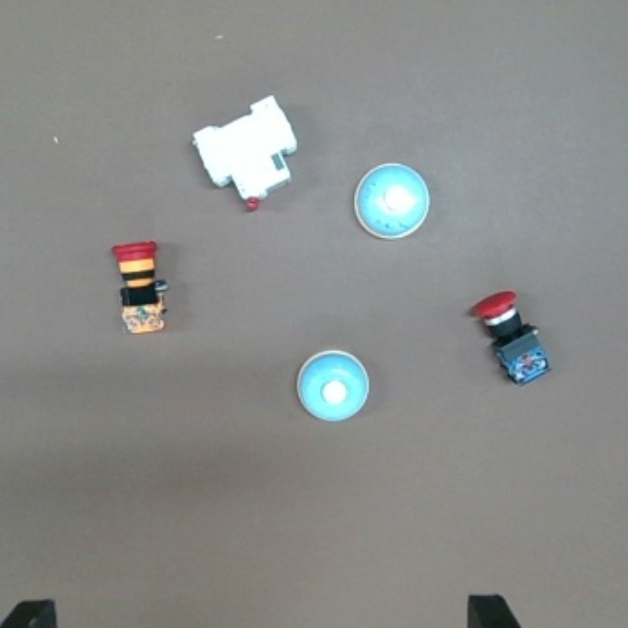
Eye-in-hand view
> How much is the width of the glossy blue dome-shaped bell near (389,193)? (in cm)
6.2
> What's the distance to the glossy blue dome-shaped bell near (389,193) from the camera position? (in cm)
57.9
